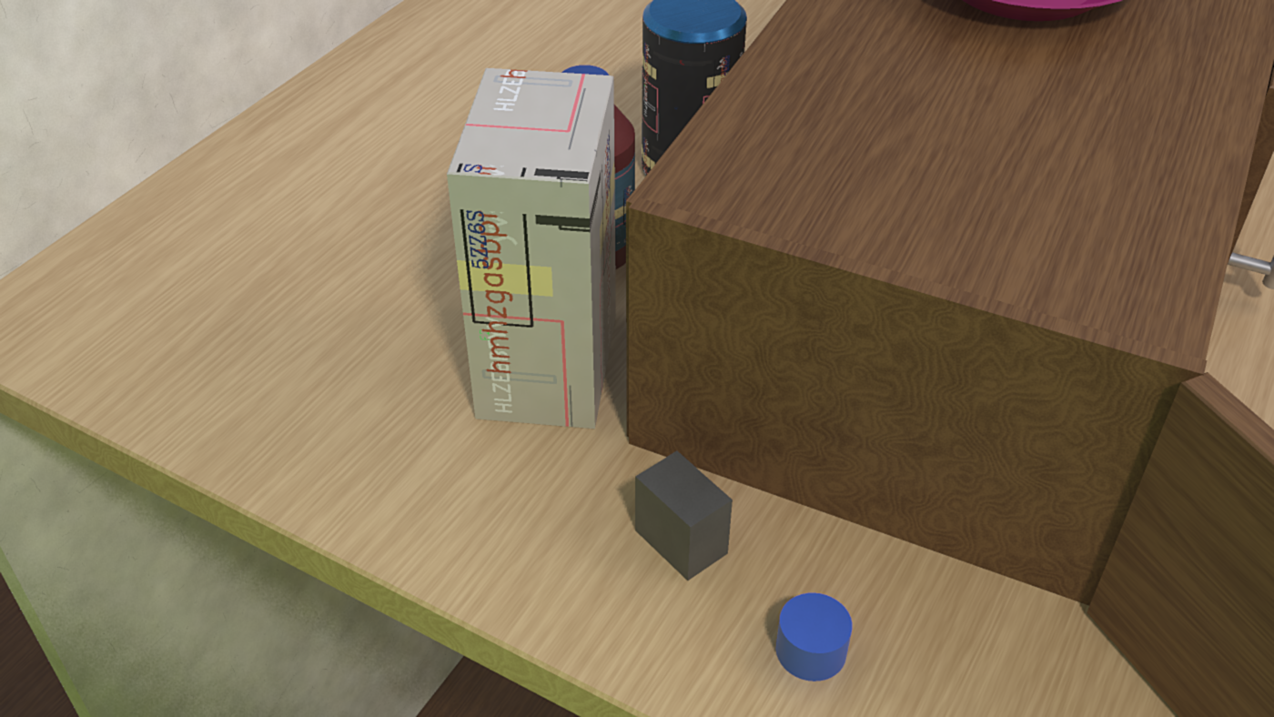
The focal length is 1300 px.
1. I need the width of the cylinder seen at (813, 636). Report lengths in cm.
Probably around 3.3 cm.
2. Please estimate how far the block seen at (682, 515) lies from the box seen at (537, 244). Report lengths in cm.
Best guess: 15.0 cm.
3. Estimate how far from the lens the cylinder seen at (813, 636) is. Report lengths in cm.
Looks like 60.2 cm.
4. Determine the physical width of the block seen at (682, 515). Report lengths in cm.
6.1 cm or so.
